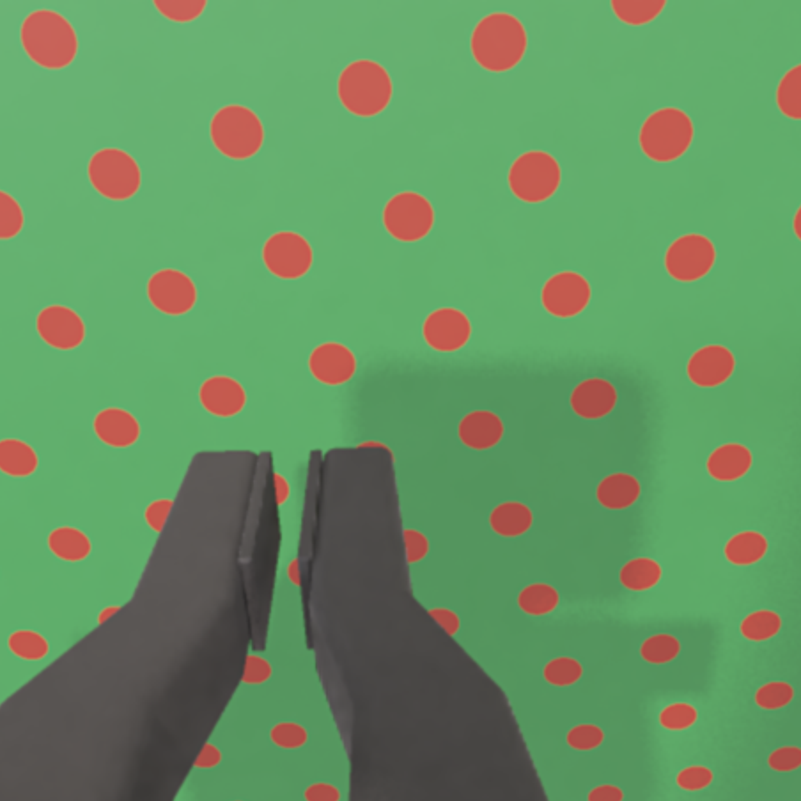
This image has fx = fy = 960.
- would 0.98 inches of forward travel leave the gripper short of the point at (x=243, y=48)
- yes
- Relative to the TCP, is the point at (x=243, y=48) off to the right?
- no
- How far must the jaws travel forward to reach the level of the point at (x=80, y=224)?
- about 6.0 centimeters
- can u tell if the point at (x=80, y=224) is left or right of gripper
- left
